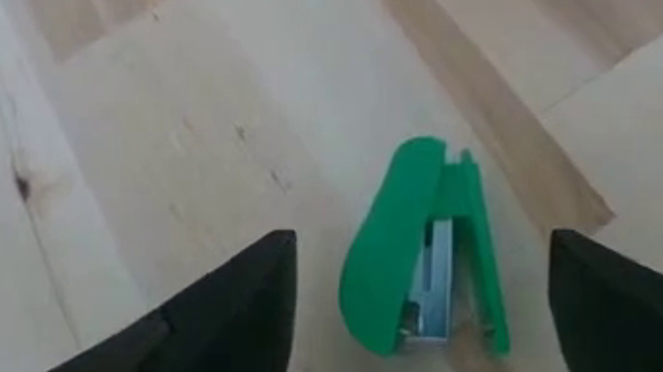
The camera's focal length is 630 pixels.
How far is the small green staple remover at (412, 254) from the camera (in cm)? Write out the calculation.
True span ≈ 3.3 cm
Endpoints: (395, 155), (428, 341)
Span in the image = √((428 − 395)² + (341 − 155)²) = 189 px
Distance = focal length × true span ÷ span in the image = 630 × 3.3 ÷ 189 = 11.0 cm
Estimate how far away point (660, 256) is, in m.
0.122
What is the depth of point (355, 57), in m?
0.142
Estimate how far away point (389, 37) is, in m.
0.143
